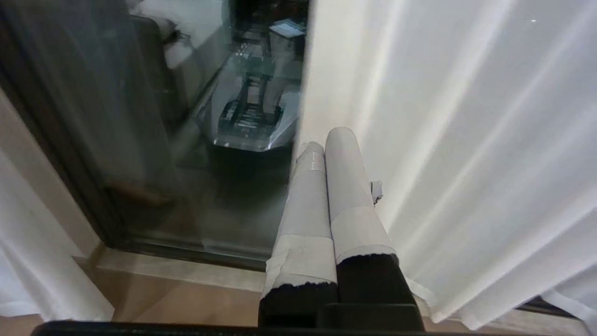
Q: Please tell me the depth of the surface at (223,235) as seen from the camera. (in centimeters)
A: Approximately 107.0 cm.
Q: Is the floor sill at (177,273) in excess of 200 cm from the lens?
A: Nope.
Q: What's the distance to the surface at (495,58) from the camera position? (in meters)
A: Approximately 0.479 m.
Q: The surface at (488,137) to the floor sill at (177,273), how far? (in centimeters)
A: Approximately 106.8 cm.
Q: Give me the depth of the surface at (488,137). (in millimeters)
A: Approximately 586 mm.
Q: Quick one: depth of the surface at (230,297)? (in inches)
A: Approximately 41.4 in.
